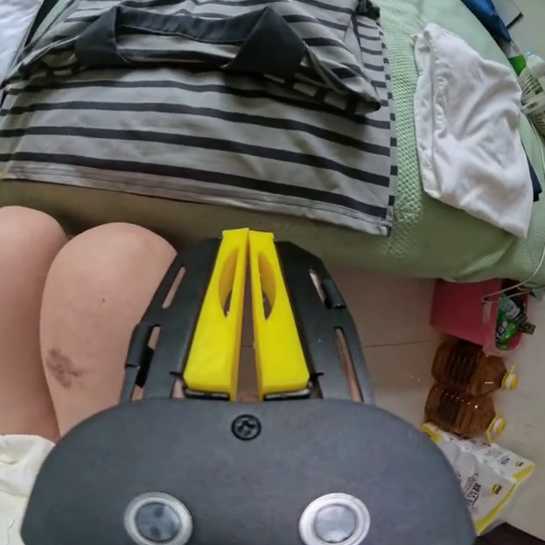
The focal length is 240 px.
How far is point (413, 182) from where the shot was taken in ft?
0.856

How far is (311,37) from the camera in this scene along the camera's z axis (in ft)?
0.645

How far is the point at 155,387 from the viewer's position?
5.9cm

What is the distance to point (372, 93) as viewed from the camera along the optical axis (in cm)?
18.9

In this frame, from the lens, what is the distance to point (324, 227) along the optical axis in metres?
0.259

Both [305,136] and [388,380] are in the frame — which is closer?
[305,136]

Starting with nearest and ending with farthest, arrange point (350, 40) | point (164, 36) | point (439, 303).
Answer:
1. point (164, 36)
2. point (350, 40)
3. point (439, 303)

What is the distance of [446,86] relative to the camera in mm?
229

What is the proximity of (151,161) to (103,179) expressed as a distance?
0.061 meters

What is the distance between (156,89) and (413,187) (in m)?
0.322

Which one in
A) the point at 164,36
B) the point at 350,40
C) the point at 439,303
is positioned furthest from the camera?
the point at 439,303

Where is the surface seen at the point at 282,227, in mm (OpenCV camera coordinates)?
(12, -48, 259)

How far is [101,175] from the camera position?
0.677 ft

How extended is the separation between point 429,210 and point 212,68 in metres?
0.316

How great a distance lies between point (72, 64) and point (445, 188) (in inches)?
19.18

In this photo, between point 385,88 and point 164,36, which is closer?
point 164,36

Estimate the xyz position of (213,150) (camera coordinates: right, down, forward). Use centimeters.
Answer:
(-5.7, -11.9, 21.5)

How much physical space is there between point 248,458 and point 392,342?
0.892 metres

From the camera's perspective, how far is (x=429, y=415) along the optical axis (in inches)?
32.33

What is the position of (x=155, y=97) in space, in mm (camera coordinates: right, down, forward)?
(-124, -183, 196)

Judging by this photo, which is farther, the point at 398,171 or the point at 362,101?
the point at 398,171

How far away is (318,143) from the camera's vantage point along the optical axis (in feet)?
0.732

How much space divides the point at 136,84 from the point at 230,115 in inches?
4.85
